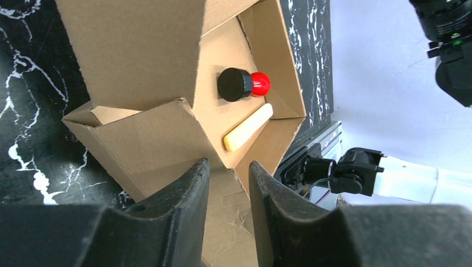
Query: Moving your eyes downward from the top of the picture, which do you hit first: the yellow-capped marker @ x=238, y=136 or the black cap @ x=235, y=80?
Result: The black cap.
Query: Plotting raw top-origin pixel (x, y) centers on a standard y-up chart, which point sits nearer the chart's bottom, the black cap @ x=235, y=80 or the yellow-capped marker @ x=238, y=136?
Result: The black cap.
